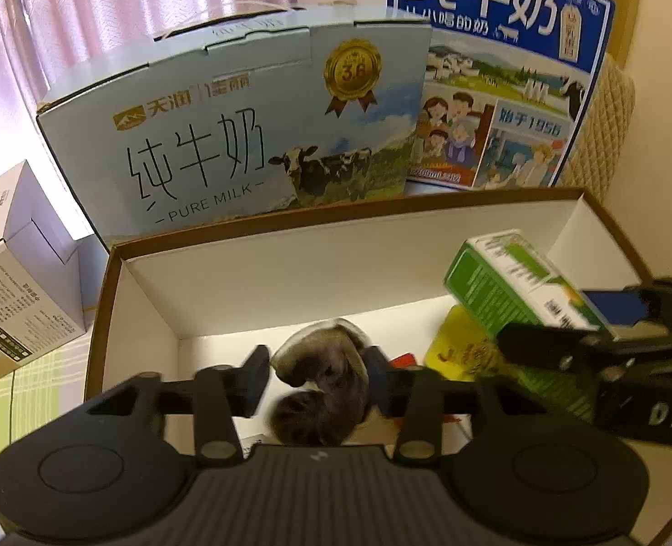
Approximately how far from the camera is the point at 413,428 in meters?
0.069

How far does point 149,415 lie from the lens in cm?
6.9

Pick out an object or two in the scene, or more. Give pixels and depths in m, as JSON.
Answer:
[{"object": "yellow packet", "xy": [451, 350], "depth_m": 0.247}, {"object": "open cardboard box", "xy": [283, 272], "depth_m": 0.214}]

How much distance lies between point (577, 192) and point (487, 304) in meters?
0.158

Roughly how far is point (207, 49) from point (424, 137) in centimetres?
25.2

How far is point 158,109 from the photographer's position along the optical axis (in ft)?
0.516

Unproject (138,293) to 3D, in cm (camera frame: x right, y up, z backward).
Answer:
(-12.4, -1.3, -18.9)

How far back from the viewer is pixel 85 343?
245 millimetres

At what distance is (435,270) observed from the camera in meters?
0.251

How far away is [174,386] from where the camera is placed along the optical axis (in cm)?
8.7

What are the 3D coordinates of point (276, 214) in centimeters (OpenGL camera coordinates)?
(-3.2, 3.1, -18.0)

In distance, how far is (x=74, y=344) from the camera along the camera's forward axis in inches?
9.57

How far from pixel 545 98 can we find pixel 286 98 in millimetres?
264

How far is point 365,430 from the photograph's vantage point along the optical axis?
0.708 feet

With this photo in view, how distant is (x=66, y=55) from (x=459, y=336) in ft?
4.059

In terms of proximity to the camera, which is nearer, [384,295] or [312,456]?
[312,456]

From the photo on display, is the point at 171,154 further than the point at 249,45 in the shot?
Yes

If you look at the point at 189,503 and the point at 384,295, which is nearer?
the point at 189,503
